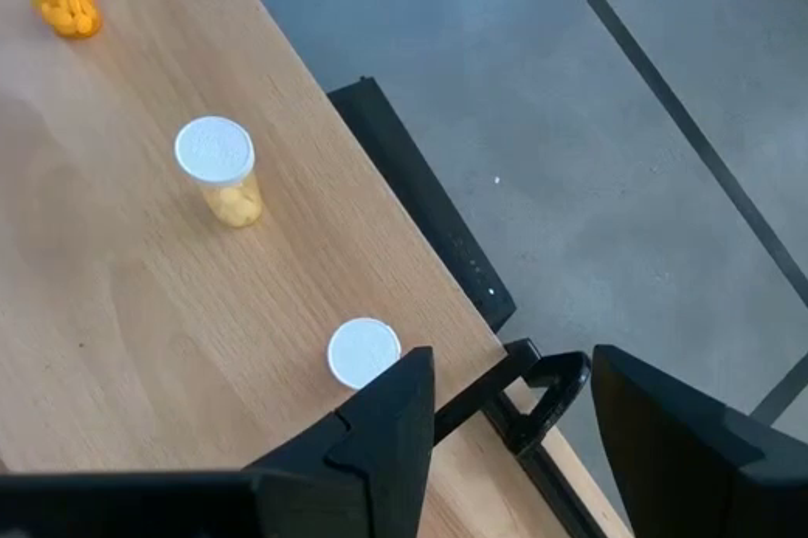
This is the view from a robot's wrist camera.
How wide must the gripper open to fit around the yellow bottle at 213,146? Reply in plain English. Approximately 2.3 centimetres.
